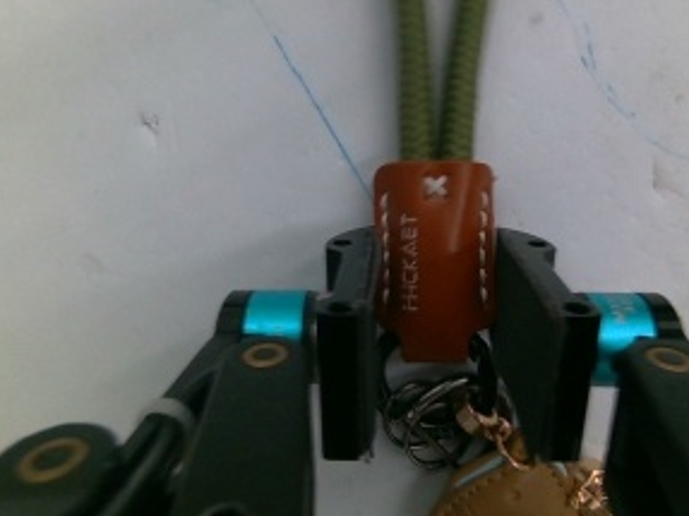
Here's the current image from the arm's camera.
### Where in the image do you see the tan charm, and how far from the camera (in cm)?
(505,507), 11 cm

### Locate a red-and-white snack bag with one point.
I can't find the red-and-white snack bag in this picture.

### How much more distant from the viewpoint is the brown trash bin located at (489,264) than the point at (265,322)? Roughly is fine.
I don't see the brown trash bin anywhere in the frame.

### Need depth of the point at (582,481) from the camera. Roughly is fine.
11 cm

